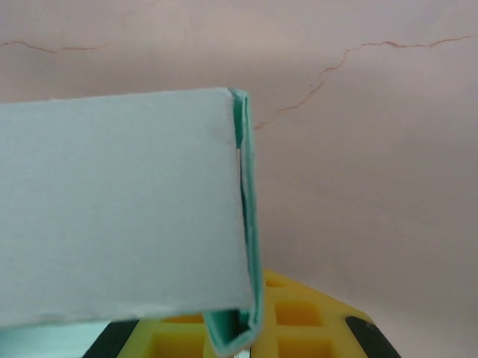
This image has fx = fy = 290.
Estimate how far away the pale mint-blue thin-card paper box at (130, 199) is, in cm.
5.7
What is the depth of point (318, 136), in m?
0.168
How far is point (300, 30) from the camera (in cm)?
18.5
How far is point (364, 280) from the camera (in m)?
0.149
